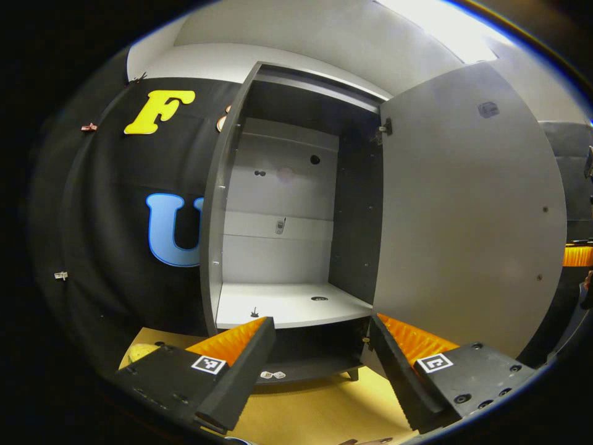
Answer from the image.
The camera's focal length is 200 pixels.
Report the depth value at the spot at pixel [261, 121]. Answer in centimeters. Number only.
56.4
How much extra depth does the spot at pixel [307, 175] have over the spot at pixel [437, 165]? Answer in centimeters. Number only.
34.6
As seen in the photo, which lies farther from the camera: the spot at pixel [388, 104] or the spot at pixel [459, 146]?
spot at pixel [388, 104]
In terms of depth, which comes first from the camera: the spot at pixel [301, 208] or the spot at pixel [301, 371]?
spot at pixel [301, 371]
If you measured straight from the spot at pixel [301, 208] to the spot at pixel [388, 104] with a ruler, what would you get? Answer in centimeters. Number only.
43.0
